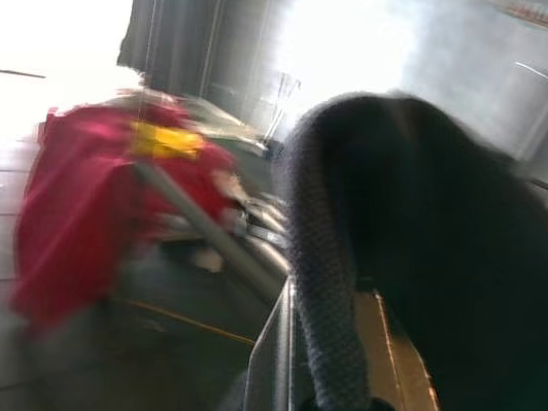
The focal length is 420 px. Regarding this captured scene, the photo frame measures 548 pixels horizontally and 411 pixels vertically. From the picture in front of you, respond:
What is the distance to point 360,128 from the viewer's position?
0.076 metres

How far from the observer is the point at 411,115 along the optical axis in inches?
3.35

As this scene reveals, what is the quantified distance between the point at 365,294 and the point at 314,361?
14 millimetres

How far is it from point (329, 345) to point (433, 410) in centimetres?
1.6

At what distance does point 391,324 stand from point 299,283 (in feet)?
0.051

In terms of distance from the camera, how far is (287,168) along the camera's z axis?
0.064m

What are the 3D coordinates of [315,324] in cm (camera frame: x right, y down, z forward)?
(0.6, 1.7, 6.0)

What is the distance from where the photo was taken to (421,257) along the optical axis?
0.294ft

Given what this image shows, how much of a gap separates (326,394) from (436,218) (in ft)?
0.164

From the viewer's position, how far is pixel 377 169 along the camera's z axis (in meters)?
0.079

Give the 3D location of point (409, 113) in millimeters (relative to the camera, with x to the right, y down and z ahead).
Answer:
(28, -19, 85)

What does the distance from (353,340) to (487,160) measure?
5.7 cm

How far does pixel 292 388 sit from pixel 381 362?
13mm

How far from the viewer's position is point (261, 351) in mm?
63

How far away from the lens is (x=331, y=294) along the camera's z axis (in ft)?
0.199

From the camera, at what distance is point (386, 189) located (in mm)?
82

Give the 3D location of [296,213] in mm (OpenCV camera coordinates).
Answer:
(3, 1, 59)

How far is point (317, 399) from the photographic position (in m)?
0.055
